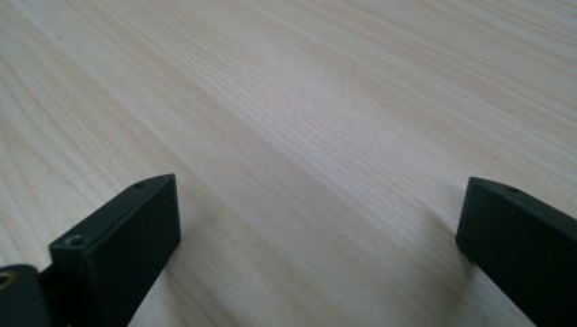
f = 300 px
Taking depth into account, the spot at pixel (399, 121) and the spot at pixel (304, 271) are 7 centimetres apart.
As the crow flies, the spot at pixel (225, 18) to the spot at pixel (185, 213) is 10 centimetres.
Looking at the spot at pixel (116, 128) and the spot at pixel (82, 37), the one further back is the spot at pixel (82, 37).
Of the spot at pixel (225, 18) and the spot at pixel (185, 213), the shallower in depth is the spot at pixel (185, 213).
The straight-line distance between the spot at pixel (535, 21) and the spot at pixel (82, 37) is 22 centimetres.
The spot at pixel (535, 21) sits 15 centimetres from the camera.
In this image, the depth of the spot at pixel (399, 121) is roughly 12 centimetres.
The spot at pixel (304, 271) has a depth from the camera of 9 centimetres.
